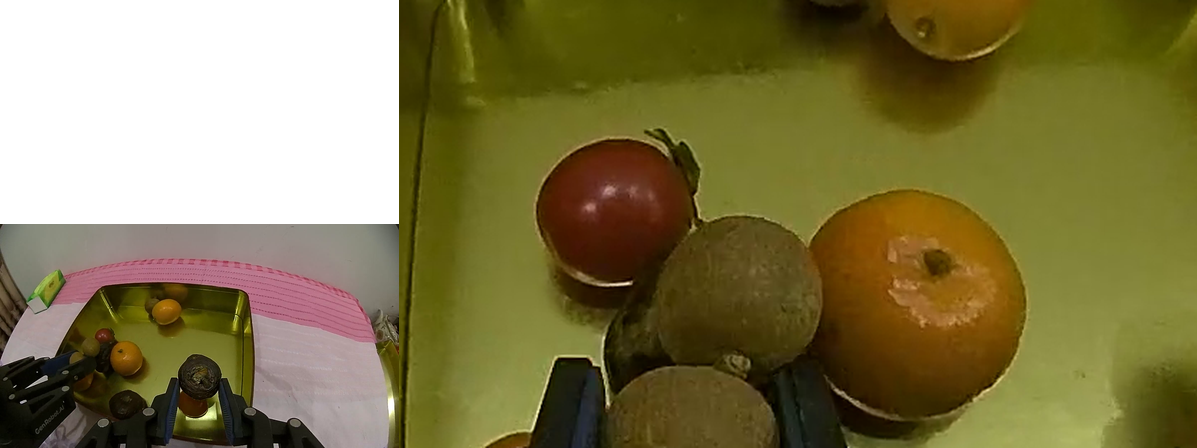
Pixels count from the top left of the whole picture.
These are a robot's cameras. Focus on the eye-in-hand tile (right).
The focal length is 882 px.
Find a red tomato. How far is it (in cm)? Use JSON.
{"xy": [611, 211], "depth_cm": 15.7}
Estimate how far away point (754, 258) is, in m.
0.12
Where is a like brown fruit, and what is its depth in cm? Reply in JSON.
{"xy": [738, 293], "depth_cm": 11.4}
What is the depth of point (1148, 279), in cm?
17.7
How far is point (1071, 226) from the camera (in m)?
0.18
